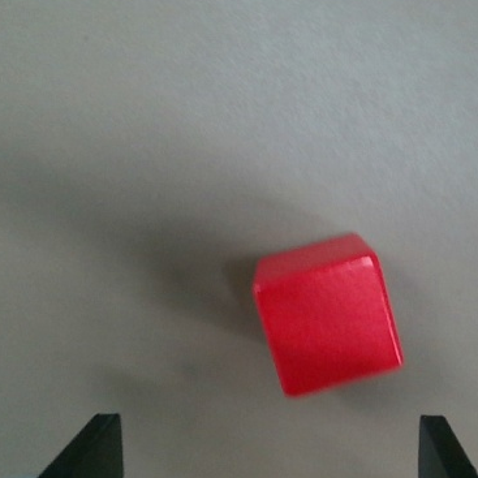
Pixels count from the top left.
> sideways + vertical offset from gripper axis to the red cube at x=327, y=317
The sideways and vertical offset from the gripper's axis to the red cube at x=327, y=317 is 1.9 cm right and 2.9 cm up.
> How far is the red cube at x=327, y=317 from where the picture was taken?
Relative to the camera, the red cube at x=327, y=317 sits at a depth of 19.2 cm.
